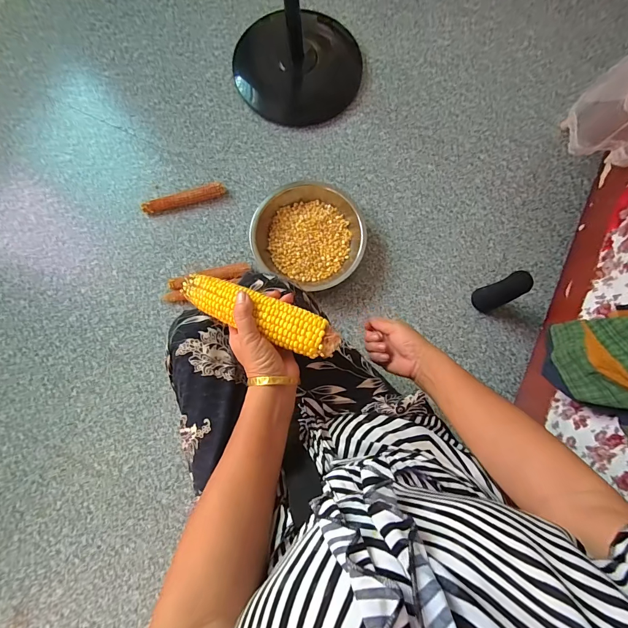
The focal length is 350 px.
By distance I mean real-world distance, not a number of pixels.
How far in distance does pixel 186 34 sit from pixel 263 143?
444 millimetres

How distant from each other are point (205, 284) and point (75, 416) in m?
0.693

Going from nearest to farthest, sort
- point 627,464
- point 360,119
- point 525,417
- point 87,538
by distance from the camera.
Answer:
point 525,417
point 627,464
point 87,538
point 360,119

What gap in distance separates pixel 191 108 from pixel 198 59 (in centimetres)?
16.8

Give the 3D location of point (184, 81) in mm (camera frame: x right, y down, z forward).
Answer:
(-381, -683, 1016)

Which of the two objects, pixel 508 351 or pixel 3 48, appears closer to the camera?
pixel 508 351

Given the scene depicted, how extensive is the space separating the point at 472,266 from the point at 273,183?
587 millimetres

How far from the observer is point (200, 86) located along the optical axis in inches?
39.84

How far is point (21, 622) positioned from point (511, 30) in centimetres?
201.3

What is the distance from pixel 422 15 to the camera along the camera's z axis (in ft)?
3.507

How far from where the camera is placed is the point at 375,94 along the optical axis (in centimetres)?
101.5

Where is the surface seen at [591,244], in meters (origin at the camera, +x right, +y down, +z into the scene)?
(0.562, -0.141, 0.700)

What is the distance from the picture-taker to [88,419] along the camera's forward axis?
841 mm

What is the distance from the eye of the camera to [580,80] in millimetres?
1027

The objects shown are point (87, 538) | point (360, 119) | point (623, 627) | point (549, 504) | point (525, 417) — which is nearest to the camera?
point (623, 627)

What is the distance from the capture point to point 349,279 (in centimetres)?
91.2

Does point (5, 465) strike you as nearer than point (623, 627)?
No

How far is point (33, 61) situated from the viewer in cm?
103.6

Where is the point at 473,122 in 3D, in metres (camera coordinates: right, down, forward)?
(0.462, -0.552, 0.999)

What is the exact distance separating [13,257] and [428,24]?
53.98 inches

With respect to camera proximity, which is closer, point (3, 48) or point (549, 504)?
point (549, 504)

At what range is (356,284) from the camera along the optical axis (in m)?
0.909

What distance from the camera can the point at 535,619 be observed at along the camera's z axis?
162 mm
